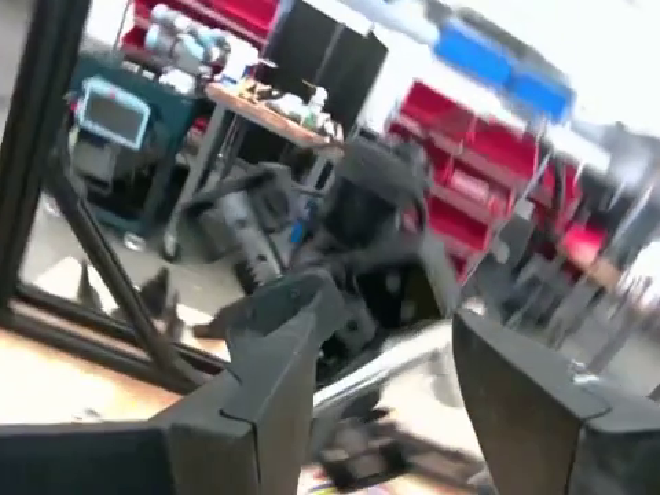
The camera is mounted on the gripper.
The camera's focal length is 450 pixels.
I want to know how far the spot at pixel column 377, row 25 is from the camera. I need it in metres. 3.384 m.
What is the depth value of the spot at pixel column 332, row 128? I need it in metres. 2.489 m.
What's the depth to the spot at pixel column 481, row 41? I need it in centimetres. 311.1 cm.
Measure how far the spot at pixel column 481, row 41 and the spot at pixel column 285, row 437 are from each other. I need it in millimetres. 3545 mm.
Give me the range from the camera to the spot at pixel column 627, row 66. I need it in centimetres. 306.6 cm.
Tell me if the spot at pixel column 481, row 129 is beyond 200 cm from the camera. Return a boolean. True
